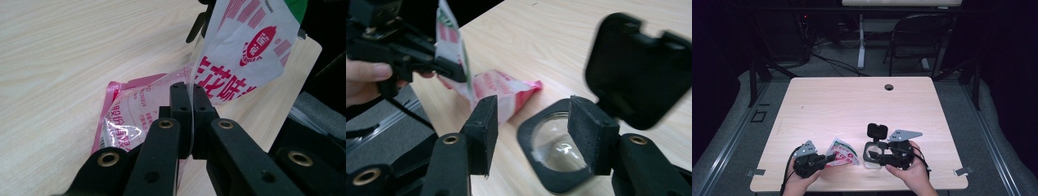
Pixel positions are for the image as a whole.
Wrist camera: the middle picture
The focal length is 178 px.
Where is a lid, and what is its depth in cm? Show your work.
Pixel: (640, 69)
Edge pixels: (590, 54), (684, 93)
Apparent size = √((684 − 590)² + (93 − 54)²) = 102 px
Real size ≈ 7.1 cm
Distance from the camera = focal length × real size ÷ apparent size = 178 × 7.1 ÷ 102 = 12.4 cm
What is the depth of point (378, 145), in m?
1.07
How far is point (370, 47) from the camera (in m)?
0.19
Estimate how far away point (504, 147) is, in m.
0.26
